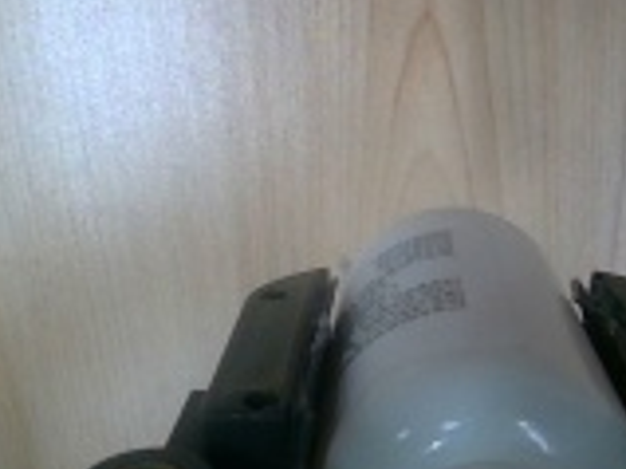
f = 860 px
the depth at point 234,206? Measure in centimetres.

20.5 centimetres

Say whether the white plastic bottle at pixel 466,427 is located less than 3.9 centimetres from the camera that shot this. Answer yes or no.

no

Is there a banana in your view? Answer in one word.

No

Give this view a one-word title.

Grasp

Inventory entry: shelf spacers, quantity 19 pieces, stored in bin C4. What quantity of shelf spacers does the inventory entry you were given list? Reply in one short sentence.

The entry lists 19 pieces.

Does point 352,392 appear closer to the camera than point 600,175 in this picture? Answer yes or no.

yes

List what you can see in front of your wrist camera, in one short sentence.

I see a pale rounded object with dark printed text, dark gripper fingers and a light wood-grain surface.

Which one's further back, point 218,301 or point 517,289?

point 218,301

